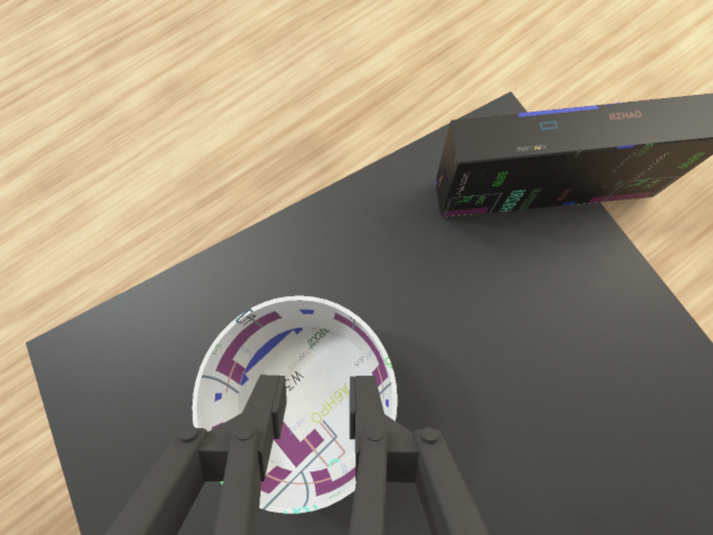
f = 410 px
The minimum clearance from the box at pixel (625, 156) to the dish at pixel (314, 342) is 91 mm.
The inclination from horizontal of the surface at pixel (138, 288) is 3°.
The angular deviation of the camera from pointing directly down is 17°.
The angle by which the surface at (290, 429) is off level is 0°.
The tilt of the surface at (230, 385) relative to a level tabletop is 63°.
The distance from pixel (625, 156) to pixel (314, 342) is 200 mm.
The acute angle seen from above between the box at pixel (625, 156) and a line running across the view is 4°.
